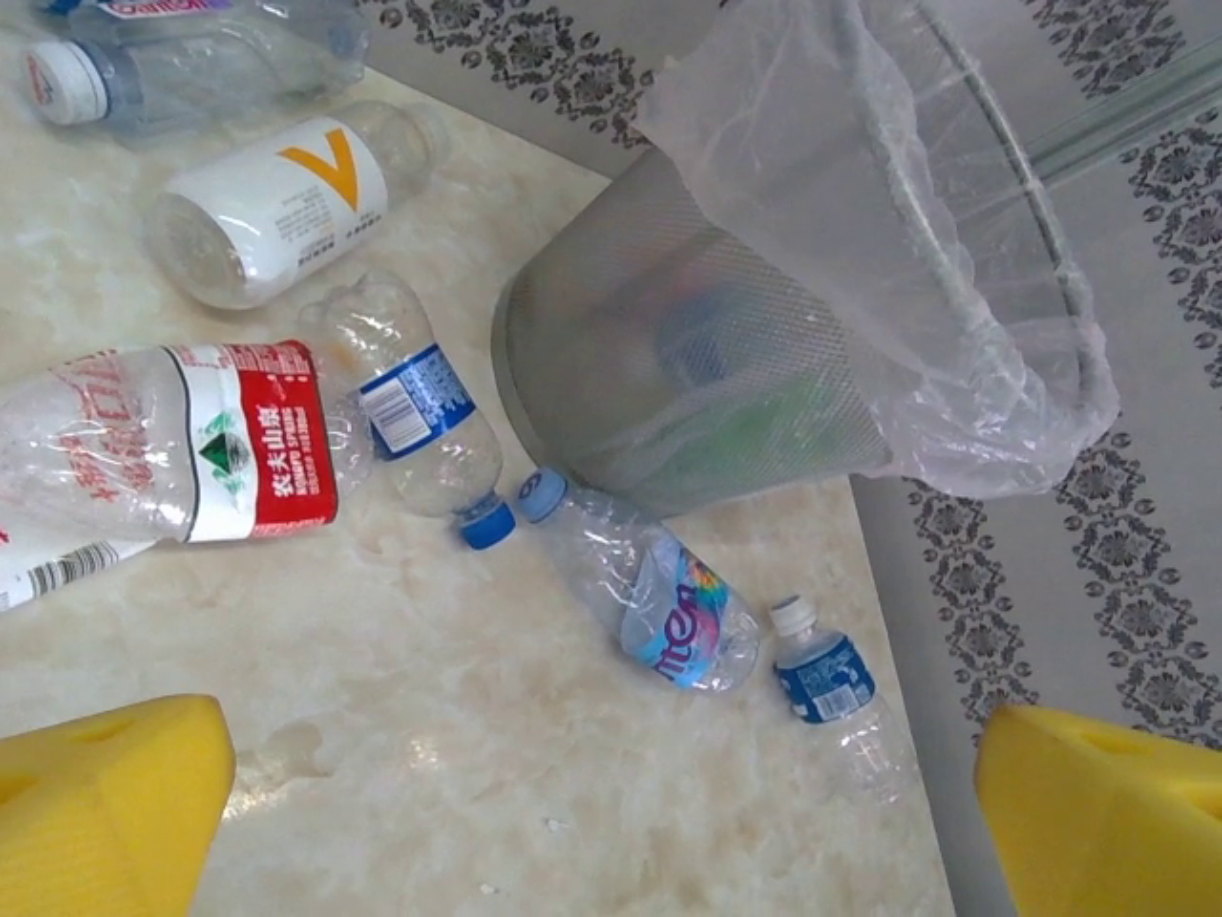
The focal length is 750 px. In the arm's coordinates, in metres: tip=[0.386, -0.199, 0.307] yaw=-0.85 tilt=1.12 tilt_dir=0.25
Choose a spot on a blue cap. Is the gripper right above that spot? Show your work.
Blue cap: at (545, 488)
Spot straight below the gripper: (75, 804)
Offset right in the picture ~ 0.179 m
Offset up in the picture ~ 0.175 m
Picture right, in the arm's axes = (cos(yaw), sin(yaw)) = (cos(-0.85), sin(-0.85)) = (0.660, -0.751)
Picture up, in the arm's axes = (-sin(yaw), cos(yaw)) = (0.751, 0.660)
Move = offset right * picture right + offset up * picture up = 0.179 * (0.660, -0.751) + 0.175 * (0.751, 0.660) = (0.250, -0.019) m
Goal = tip + move = (0.386, -0.199) + (0.250, -0.019) = (0.636, -0.218) m
Distance to move = sqrt(0.250**2 + (-0.019)**2) = 0.251 m
Lined up (within 0.02 m)? 0.251 >= 0.02, so no
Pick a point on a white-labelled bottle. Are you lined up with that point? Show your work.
White-labelled bottle: at (252, 220)
Spot straight below the gripper: (75, 804)
Offset right in the picture ~ -0.012 m (as if seen from straight overhead; perspective puts the point's pixel right of the landing spot)
Offset up in the picture ~ 0.238 m
Picture right, in the arm's axes = (cos(yaw), sin(yaw)) = (cos(-0.85), sin(-0.85)) = (0.660, -0.751)
Picture up, in the arm's axes = (-sin(yaw), cos(yaw)) = (0.751, 0.660)
Move = offset right * picture right + offset up * picture up = -0.012 * (0.660, -0.751) + 0.238 * (0.751, 0.660) = (0.171, 0.166) m
Goal = tip + move = (0.386, -0.199) + (0.171, 0.166) = (0.557, -0.033) m
Distance to move = sqrt(0.171**2 + 0.166**2) = 0.238 m
Lined up (within 0.02 m)? 0.238 >= 0.02, so no
